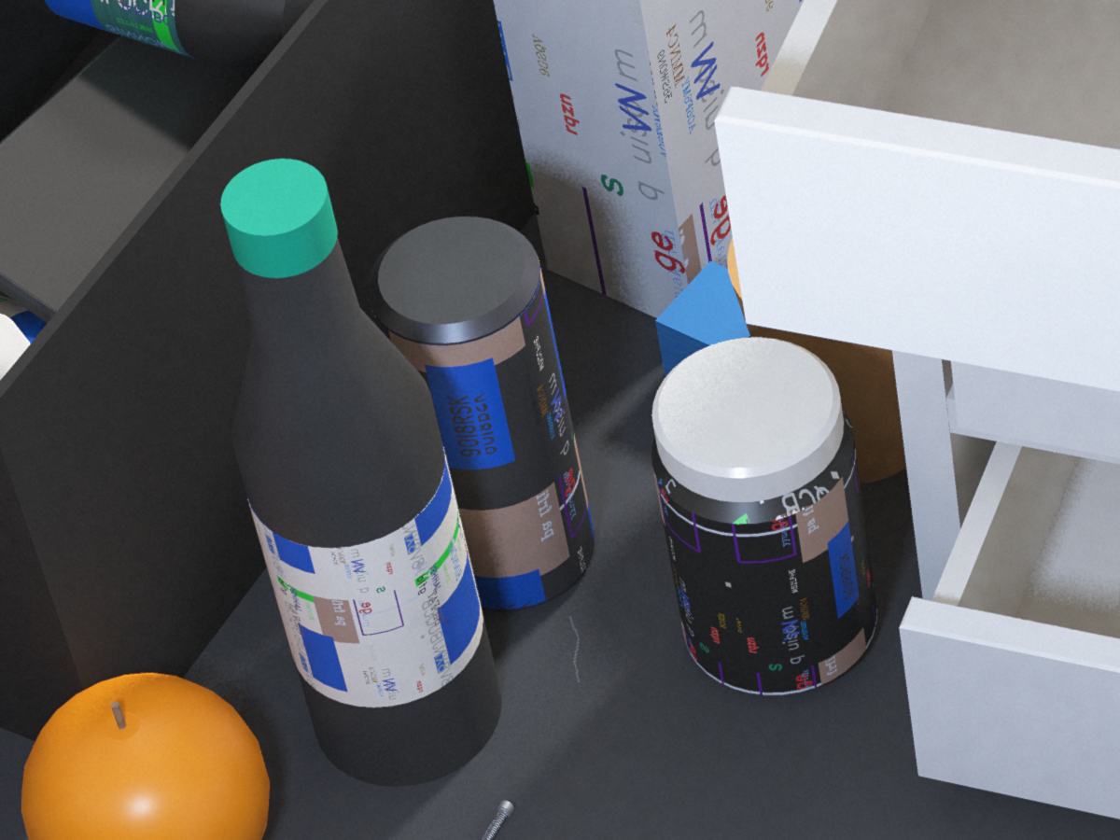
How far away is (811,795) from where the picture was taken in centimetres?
139.0

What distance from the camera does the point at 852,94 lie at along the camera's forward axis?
3.750ft

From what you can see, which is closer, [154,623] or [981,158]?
[981,158]

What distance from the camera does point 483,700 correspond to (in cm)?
141.0

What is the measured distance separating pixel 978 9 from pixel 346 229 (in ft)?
1.078

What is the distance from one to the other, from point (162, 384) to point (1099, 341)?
1.297 feet

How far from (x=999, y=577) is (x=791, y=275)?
0.952 ft

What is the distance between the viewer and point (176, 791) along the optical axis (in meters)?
1.347

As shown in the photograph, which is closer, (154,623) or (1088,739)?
(1088,739)

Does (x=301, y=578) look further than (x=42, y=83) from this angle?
No

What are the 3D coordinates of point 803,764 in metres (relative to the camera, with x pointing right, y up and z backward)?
(0.075, -0.106, -1.399)

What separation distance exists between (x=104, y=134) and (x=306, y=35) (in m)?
0.123

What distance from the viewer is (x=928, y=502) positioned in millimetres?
1389

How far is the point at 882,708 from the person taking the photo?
4.623 feet

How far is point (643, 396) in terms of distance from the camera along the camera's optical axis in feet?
4.959

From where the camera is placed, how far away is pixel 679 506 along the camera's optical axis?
1.360 metres

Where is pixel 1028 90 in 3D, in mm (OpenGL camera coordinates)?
(120, 85, -1168)
